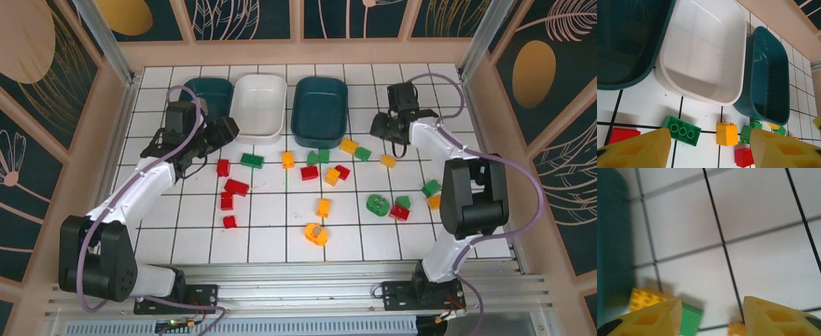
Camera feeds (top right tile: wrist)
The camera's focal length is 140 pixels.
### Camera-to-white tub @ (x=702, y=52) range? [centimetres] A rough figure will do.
31cm

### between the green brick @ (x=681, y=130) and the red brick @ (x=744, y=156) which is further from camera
the red brick

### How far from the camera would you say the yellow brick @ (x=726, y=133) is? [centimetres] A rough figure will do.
27cm

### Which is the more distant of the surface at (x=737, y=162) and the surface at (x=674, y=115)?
the surface at (x=737, y=162)

